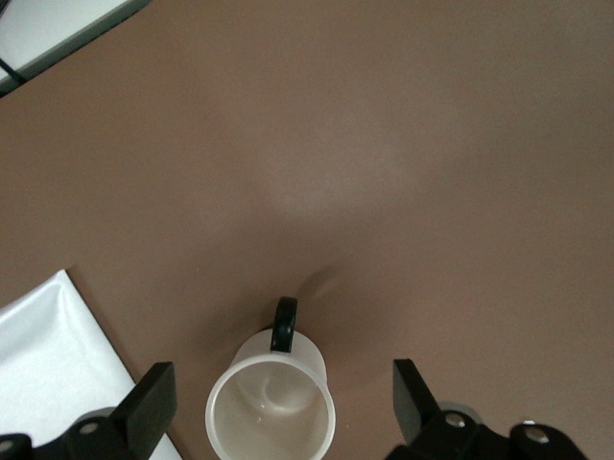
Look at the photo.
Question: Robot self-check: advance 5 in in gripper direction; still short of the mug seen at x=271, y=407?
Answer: Yes.

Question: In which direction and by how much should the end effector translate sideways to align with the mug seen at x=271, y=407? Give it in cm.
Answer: Left by 2.4 cm.

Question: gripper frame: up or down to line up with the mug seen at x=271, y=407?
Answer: Down.

